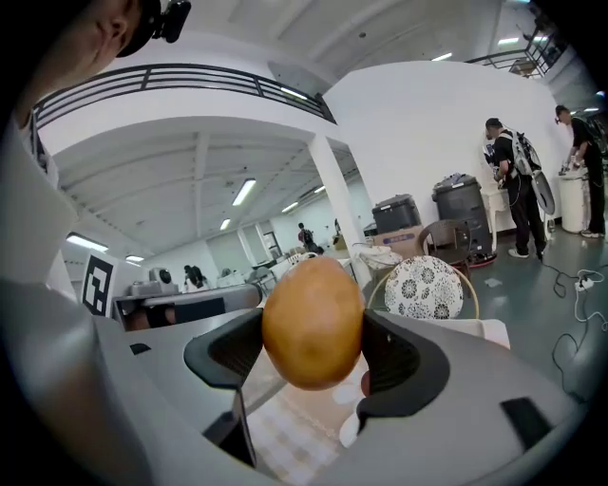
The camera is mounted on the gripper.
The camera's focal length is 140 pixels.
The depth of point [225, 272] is 496 cm.
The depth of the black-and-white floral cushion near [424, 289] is 59 cm.
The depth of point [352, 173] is 477 cm.
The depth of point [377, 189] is 229 cm.
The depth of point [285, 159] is 265 cm.
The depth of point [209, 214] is 354 cm.
